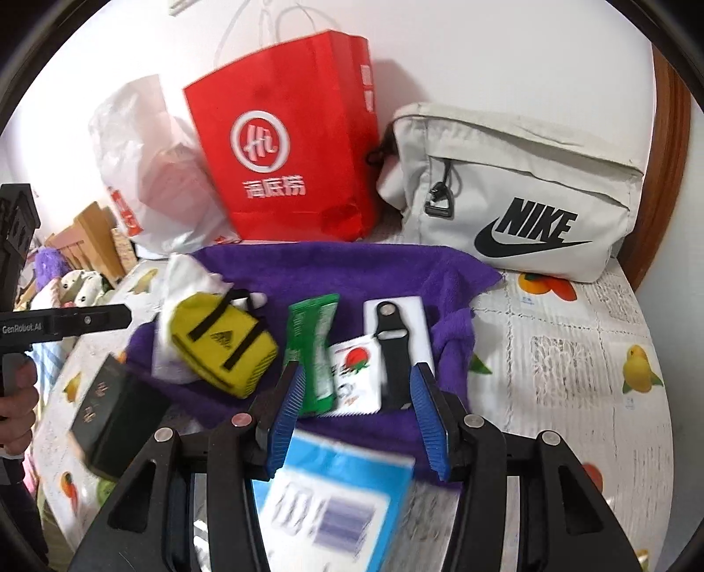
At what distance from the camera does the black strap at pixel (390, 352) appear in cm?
19.9 cm
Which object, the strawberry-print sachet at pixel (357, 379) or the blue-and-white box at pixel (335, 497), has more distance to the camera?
The strawberry-print sachet
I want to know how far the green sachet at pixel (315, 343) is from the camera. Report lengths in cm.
23.3 cm
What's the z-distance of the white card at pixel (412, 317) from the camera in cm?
21.8 cm
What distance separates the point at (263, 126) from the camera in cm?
25.6 cm
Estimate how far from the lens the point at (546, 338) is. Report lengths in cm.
22.4 cm
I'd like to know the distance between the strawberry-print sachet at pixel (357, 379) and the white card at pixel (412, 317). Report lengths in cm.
6.7 cm
